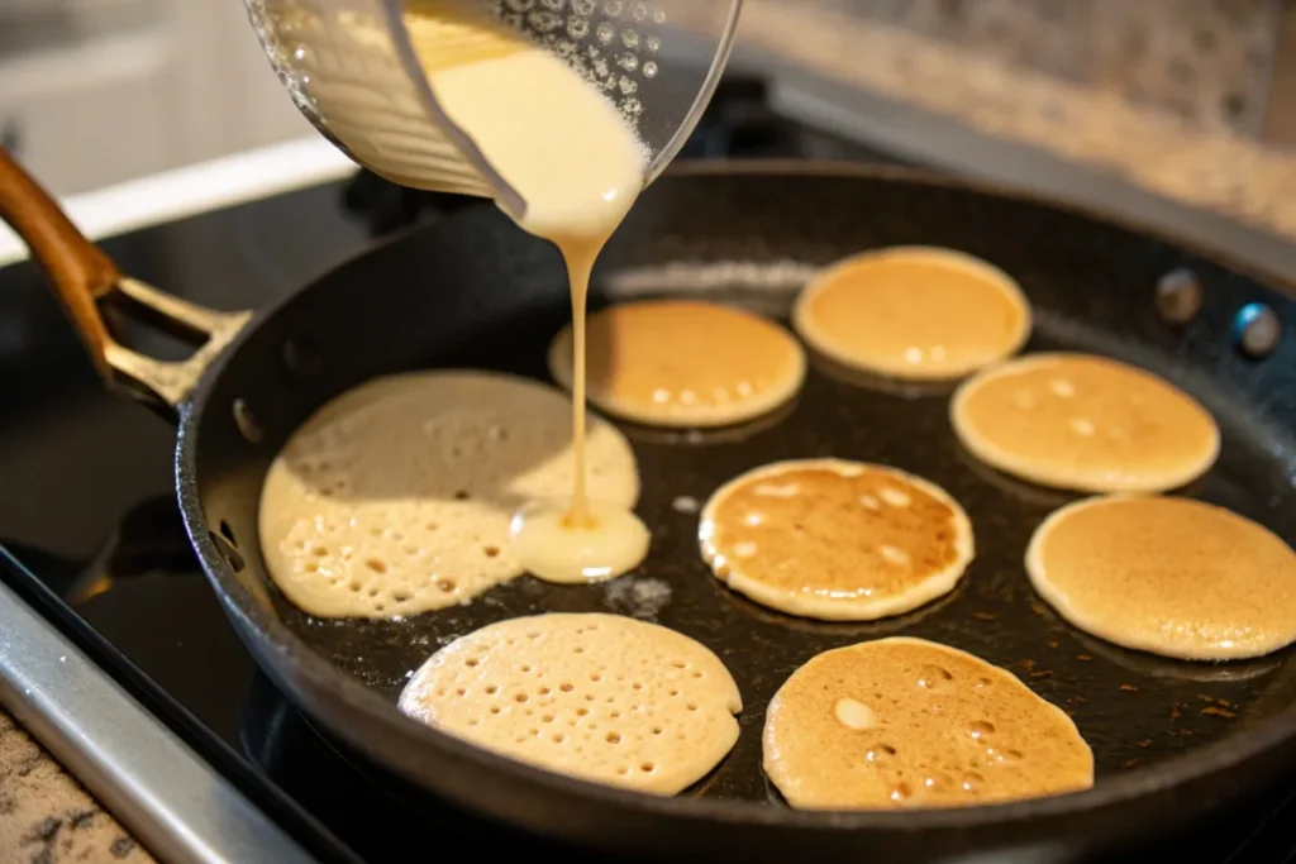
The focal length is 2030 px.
[request] From the camera's viewpoint, is the surface at x=776, y=495 closer in than the surface at x=62, y=679? Return a boolean.
[reply] False
[request] Distance of the pale uncooked pancake located at x=422, y=488 from the lens?
[reply] 21.3 in
[request] The surface at x=1034, y=387: more than 30 in from the lens or not? Return a boolean.
[reply] False
[request] Tell me the distance between the camera and the surface at x=859, y=442.
[reply] 22.7 in
